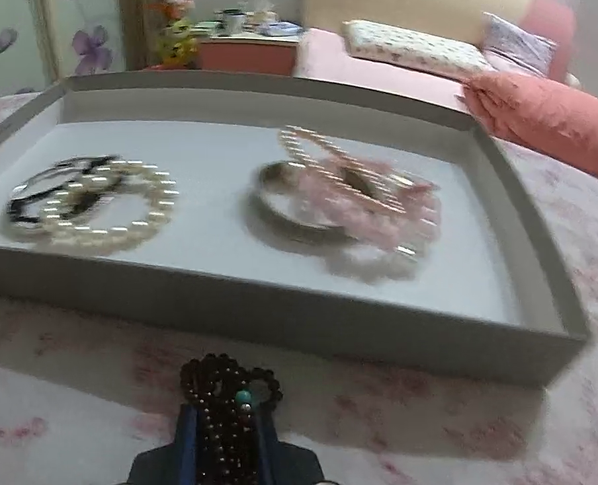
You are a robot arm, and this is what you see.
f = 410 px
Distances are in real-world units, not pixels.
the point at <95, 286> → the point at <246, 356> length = 6 cm
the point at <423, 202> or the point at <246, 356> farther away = The point at <423, 202>
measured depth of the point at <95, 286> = 13 cm
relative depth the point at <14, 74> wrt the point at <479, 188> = 82 cm
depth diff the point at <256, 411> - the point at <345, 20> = -176 cm
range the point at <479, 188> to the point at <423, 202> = 7 cm
